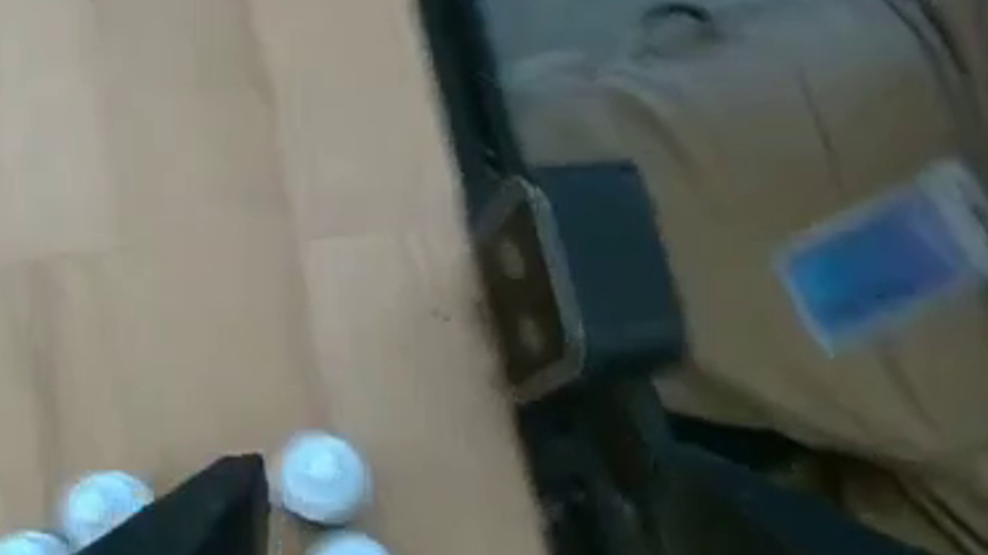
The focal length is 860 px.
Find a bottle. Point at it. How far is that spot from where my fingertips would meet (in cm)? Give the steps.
Where the fingertips would meet: at (453, 470), depth ≈ 11.0 cm
Bottle: at (322, 468), depth ≈ 16.2 cm
Forward = object depth − fingertip depth = 16.2 − 11.0 = 5.2 cm
Right of the fingertips ≈ -2.0 cm
Down from the fingertips ≈ 0.9 cm
Distance = √(forward² + right² + down²) = √(5.2² + (-2.0)² + 0.9²) = 5.6 cm
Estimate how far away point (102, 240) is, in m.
0.22
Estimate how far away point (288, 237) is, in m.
0.22
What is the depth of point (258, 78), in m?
0.24
